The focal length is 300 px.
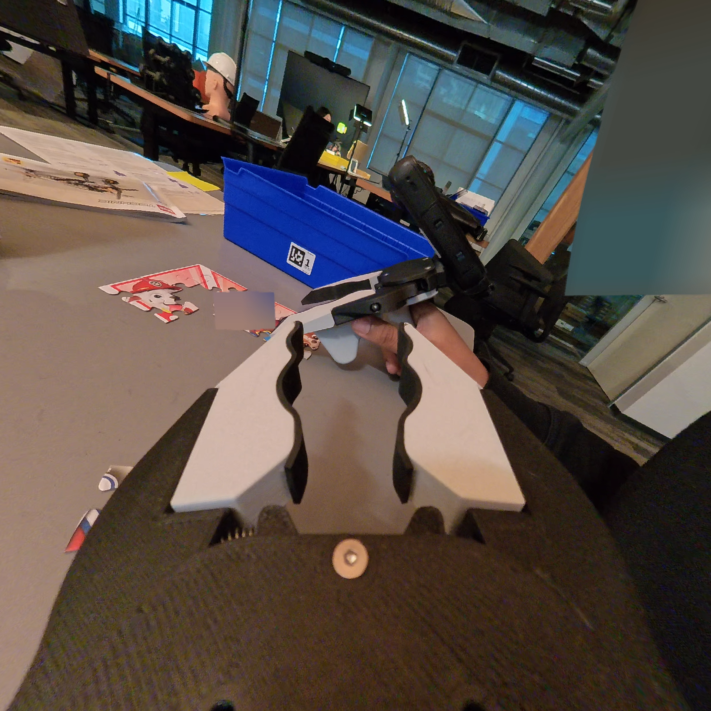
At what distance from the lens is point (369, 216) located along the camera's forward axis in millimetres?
539

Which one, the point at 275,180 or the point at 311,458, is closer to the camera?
the point at 311,458

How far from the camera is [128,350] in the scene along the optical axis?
0.696 feet

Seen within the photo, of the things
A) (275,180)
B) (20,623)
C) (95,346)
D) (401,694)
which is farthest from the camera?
(275,180)

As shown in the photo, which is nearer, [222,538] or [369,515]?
[222,538]

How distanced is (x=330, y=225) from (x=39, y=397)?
1.009ft

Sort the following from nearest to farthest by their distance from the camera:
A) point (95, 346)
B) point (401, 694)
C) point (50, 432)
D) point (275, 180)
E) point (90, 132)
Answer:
point (401, 694), point (50, 432), point (95, 346), point (275, 180), point (90, 132)

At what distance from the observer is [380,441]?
237 millimetres

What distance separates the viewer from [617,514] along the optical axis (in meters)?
0.209

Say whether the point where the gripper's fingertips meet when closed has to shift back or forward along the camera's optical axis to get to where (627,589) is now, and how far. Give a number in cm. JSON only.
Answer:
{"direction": "back", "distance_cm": 10.3}

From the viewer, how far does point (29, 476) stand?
13.5 centimetres

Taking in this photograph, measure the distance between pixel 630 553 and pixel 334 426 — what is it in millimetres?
204

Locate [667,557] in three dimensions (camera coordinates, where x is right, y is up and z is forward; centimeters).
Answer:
(17.7, -11.5, 16.9)

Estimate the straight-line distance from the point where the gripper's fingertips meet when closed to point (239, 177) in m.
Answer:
0.353

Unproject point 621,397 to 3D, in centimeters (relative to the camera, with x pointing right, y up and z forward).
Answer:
(224.7, -35.1, 251.6)

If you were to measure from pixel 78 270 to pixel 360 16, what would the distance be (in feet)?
22.739

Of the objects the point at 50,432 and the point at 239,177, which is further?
the point at 239,177

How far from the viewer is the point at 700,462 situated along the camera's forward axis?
0.189 meters

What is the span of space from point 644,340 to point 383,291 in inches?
143.35

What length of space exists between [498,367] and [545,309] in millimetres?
621

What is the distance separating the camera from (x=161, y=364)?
21.4 cm

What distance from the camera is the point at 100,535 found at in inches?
2.24

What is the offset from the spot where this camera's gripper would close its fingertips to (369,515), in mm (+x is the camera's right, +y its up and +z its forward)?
(8, -113, 30)

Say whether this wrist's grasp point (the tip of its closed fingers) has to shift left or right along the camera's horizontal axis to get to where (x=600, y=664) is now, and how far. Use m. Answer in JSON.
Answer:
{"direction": "right", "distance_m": 0.033}

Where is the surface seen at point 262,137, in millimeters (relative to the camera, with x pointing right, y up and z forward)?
(-792, 1849, 2536)

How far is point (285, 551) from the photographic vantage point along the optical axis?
0.051m

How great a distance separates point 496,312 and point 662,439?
6.578 ft
